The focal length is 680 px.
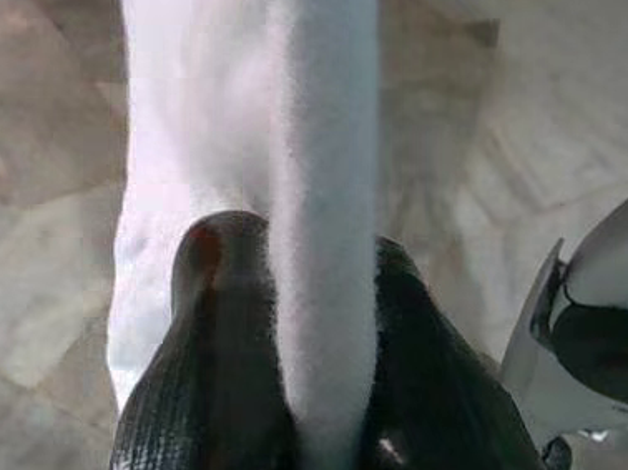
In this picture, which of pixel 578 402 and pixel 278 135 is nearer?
pixel 278 135

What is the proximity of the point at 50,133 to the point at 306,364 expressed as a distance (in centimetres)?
81.0

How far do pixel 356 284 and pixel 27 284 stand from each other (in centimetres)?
72.6

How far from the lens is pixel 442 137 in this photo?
34.19 inches

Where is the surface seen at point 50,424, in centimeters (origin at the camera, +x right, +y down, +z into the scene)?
(-26.7, 19.2, 65.5)

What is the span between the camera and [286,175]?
0.202ft

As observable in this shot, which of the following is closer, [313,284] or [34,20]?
[313,284]

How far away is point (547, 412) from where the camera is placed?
47.0 centimetres

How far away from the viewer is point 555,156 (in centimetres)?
87.7

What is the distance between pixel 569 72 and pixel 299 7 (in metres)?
0.957

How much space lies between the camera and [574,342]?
0.372 m

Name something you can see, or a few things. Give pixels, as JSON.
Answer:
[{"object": "cloth", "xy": [260, 112]}]

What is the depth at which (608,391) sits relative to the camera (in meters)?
0.377

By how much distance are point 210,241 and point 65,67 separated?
2.772 ft

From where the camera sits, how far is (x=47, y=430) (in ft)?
2.139

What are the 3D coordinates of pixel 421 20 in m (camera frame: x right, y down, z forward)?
(0.147, -0.300, 0.938)

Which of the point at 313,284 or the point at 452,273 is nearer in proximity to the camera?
the point at 313,284

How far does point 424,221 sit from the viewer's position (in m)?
0.821
